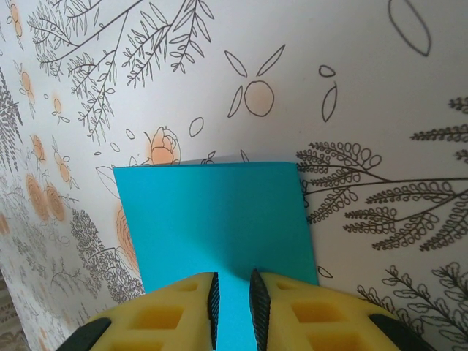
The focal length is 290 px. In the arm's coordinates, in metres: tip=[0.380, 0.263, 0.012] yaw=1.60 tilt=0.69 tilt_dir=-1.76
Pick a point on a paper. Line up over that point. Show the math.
Paper: pixel (219, 219)
Going straight down, the gripper lands at: (244, 280)
Offset right in the picture ≈ -0.008 m
Offset up in the picture ≈ 0.020 m
Picture right, in the arm's axes = (cos(yaw), sin(yaw)) = (cos(1.60), sin(1.60)) = (-0.029, 1.000)
Picture up, in the arm's axes = (-sin(yaw), cos(yaw)) = (-1.000, -0.029)
Move = offset right · picture right + offset up · picture up = -0.008 · (-0.029, 1.000) + 0.020 · (-1.000, -0.029) = (-0.020, -0.009) m
Target = tip + move = (0.380, 0.263) + (-0.020, -0.009) = (0.360, 0.254) m
Distance to move = √((-0.020)² + (-0.009)²) = 0.022 m
Lined up before moving (within 0.02 m)? 0.022 ≥ 0.02, so no
